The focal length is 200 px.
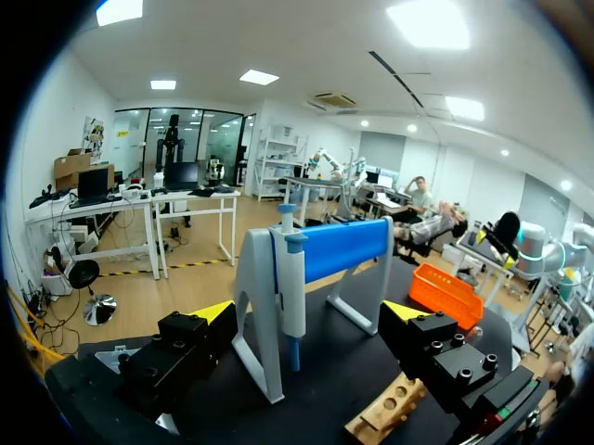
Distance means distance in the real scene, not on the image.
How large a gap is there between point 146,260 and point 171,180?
0.90 meters

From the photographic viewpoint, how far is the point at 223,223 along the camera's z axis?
2863mm

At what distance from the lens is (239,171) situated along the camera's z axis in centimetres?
538.5

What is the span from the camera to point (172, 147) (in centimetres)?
209.2

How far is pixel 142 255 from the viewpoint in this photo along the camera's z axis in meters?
1.61

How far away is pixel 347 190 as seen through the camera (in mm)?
2974

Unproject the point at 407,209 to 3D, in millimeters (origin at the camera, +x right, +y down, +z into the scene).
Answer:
(1595, -350, 2819)

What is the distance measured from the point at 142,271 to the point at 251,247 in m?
2.00

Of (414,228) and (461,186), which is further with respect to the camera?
(461,186)

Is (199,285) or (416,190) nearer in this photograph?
(199,285)

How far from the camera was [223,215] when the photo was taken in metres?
3.23

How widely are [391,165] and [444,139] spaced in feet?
6.45

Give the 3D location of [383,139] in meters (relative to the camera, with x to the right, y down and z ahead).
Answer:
(2.413, -2.914, 5.378)

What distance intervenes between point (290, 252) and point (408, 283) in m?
0.65

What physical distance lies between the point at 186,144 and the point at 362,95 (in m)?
4.46

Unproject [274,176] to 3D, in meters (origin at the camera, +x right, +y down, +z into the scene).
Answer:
(-0.772, -1.316, 4.503)

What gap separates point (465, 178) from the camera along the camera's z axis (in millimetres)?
3647

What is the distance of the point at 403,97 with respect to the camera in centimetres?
251.1

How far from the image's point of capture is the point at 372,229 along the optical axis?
330 mm

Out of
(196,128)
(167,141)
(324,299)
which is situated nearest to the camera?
(324,299)

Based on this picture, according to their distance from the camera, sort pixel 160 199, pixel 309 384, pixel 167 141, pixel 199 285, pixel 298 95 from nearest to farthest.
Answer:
pixel 309 384 < pixel 160 199 < pixel 199 285 < pixel 167 141 < pixel 298 95

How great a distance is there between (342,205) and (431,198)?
1.59 metres

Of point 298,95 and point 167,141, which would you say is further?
point 298,95
